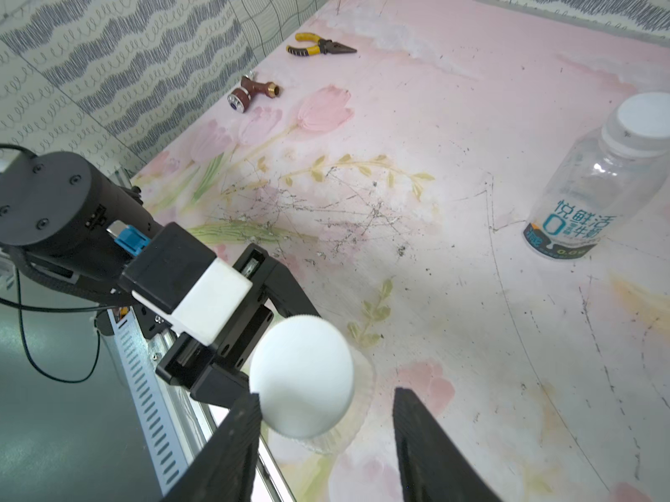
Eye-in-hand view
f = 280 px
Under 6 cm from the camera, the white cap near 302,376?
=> No
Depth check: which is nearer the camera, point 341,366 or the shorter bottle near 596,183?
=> It looks like point 341,366 is nearer.
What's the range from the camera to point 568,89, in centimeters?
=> Around 40.5 cm.
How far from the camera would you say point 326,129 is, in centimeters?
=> 49.6 cm from the camera.
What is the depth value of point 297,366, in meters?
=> Roughly 0.095 m.
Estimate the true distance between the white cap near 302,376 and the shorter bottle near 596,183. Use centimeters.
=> ~26.8 cm
